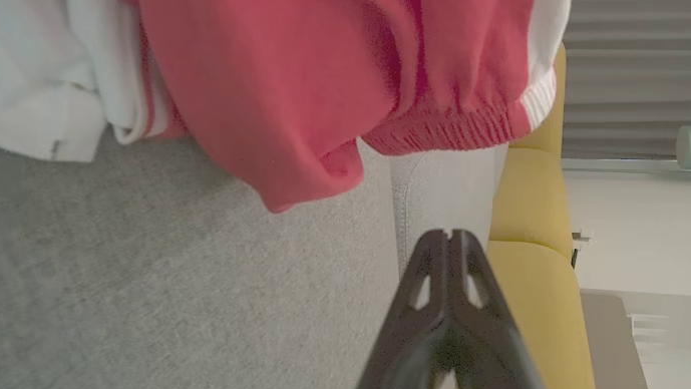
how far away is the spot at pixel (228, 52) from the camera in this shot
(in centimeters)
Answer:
10.6 cm.
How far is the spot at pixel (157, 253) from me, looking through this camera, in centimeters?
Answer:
Maybe 16.4 cm.
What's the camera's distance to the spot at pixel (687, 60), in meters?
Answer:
Estimated at 3.009 m.
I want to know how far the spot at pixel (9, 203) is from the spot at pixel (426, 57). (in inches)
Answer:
roughly 4.0 in
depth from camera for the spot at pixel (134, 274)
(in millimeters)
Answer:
Roughly 156 mm from the viewpoint.
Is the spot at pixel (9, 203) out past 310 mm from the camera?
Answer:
No
